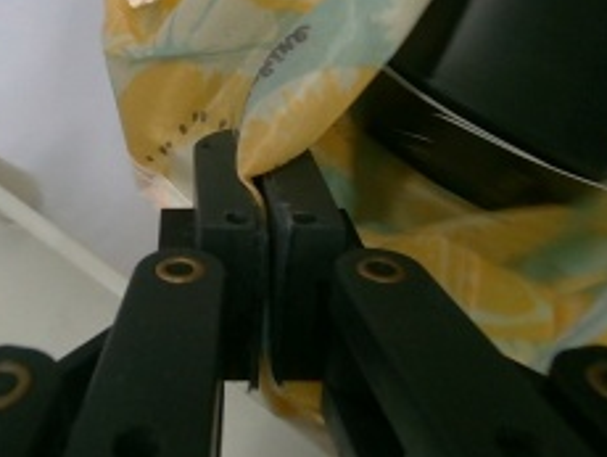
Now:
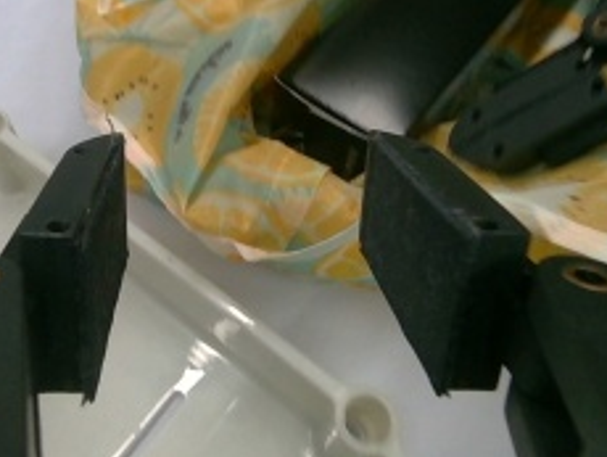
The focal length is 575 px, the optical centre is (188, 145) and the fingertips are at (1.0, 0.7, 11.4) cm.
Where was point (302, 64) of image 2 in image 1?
[443, 51]
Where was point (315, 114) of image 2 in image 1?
[453, 123]
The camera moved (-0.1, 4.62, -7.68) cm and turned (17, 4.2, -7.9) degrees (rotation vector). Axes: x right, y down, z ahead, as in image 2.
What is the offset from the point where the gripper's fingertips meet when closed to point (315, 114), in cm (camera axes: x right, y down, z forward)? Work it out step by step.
Match in image 1: (453, 123)
Lens distortion: small
Without the rotation = (453, 123) rotated by (-17, -4.2, 7.9) degrees = (402, 329)
Parallax in y = 329 - 114 = 215 px
Pixels from centre = 329 - 145 = 184 px
Depth = (focal length * move down - pixels from centre * move ahead) / parallax = (575 * 4.62 - 184 * (-7.68)) / 215 = (2656.5 - (-1413.12)) / 215 = 4069.62 / 215 = 18.9 cm
Right of the camera = (x - centre x) * depth / focal length = (315 - 188) * 18.9 / 575 = 4.2 cm
Down from the camera = (y - centre y) * depth / focal length = (114 - 145) * 18.9 / 575 = -1.0 cm
Offset = (right, down, depth) - fingertips = (4.2, -1.0, 18.9) - (1.0, 0.7, 11.4) = (3.2, -1.7, 7.5) cm
Is that point where the fingertips would close? no
